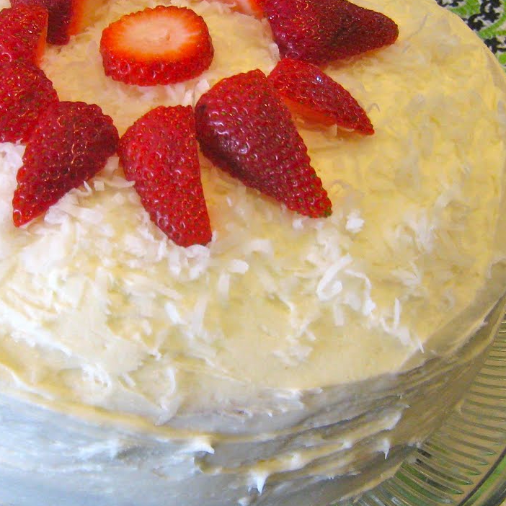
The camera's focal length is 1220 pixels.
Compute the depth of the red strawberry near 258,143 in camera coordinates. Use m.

0.403 m

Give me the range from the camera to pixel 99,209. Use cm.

39.9 cm

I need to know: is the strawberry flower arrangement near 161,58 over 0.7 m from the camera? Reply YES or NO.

NO

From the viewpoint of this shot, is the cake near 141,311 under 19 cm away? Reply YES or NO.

NO

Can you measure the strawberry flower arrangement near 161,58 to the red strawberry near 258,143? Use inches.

2.5 in

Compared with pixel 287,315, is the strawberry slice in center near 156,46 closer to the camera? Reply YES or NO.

NO

